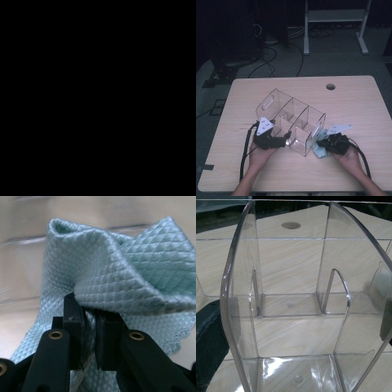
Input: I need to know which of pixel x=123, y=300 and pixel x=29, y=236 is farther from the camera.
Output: pixel x=29, y=236
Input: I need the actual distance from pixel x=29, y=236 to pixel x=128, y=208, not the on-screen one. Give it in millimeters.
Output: 129 mm
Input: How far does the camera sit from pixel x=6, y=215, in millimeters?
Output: 231 mm
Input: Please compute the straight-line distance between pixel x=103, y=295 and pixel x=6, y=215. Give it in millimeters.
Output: 231 mm
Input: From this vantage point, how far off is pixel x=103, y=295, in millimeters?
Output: 78 mm
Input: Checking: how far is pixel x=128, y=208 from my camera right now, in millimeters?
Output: 233 mm
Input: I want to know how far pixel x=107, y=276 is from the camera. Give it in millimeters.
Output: 74 mm
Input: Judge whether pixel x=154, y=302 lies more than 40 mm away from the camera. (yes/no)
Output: yes
